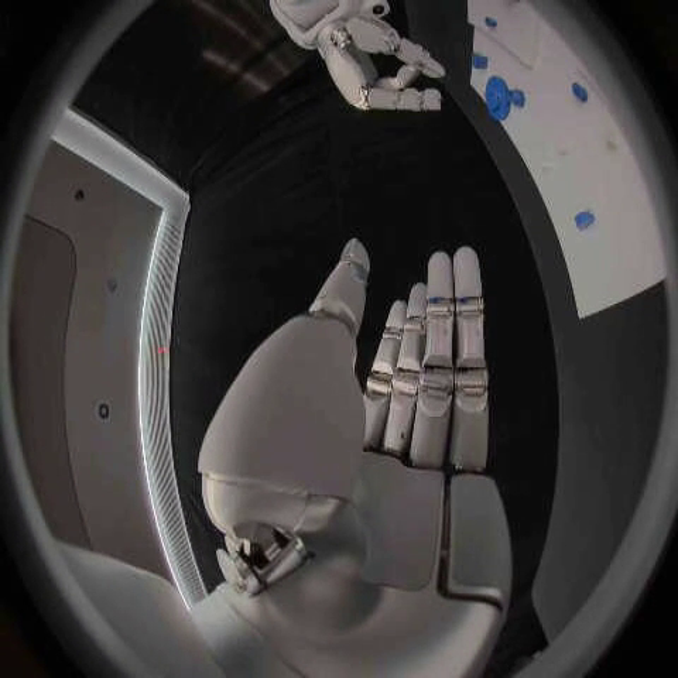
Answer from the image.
The spot at pixel (342, 185) — depth, in cm?
Answer:
75.1 centimeters
Distance of the spot at pixel (352, 213) relative to the spot at pixel (342, 185), in cm?
Answer:
15.2 centimeters
Which is farther away in this picture, the spot at pixel (293, 139) or the spot at pixel (352, 213)?
Answer:
the spot at pixel (293, 139)
does the spot at pixel (246, 311) sit further than 40 centimeters away from the lens
(yes/no)
Answer:
yes
